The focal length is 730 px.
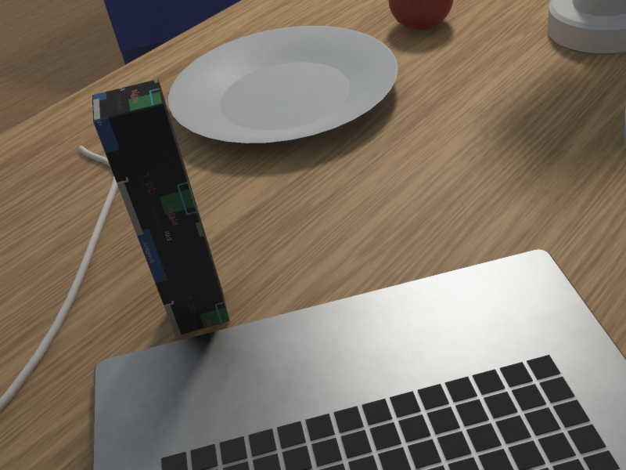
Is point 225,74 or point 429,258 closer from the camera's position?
point 429,258

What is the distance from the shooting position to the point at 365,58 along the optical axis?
2.724 feet

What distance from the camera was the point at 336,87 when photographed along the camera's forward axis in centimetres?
81.0

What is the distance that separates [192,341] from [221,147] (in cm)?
27.6

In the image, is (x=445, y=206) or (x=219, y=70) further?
(x=219, y=70)

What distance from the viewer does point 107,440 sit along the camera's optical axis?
48.1cm

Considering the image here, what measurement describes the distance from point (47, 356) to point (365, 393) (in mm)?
254

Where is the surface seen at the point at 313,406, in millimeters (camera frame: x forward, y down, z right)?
(479, 113, 0)

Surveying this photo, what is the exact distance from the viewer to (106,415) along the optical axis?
19.55 inches

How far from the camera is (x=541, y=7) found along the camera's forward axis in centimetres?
90.0

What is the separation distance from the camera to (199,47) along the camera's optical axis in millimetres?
945

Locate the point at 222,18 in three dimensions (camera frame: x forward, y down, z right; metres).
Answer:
(1.005, -0.299, -0.125)

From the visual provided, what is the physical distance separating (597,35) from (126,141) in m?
0.557

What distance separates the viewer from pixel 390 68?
0.790m

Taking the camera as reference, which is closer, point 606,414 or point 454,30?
point 606,414

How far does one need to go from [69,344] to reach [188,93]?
0.353 m

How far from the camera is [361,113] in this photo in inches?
28.50

